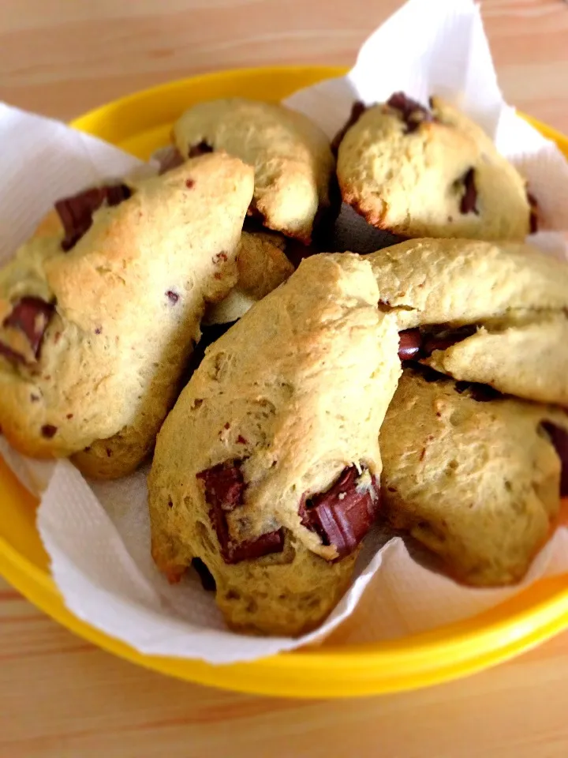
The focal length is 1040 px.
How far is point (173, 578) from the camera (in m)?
0.253
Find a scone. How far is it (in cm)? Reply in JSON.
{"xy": [281, 450], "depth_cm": 23.6}
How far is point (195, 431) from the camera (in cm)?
25.0
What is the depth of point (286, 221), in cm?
27.7
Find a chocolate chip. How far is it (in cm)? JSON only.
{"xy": [226, 502], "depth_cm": 24.0}
